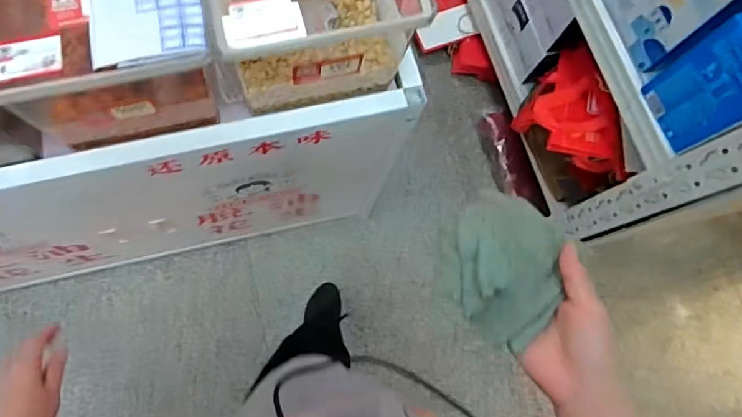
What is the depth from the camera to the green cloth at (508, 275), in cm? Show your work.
Edge pixels: (510, 196), (511, 353)
Physical size across the view ≈ 13.8 cm
Size in pixels = √((511 − 510)² + (353 − 196)²) = 157 px
Focal length ≈ 490 px
Distance = focal length × physical size ÷ size in pixels = 490 × 13.8 ÷ 157 = 43.1 cm
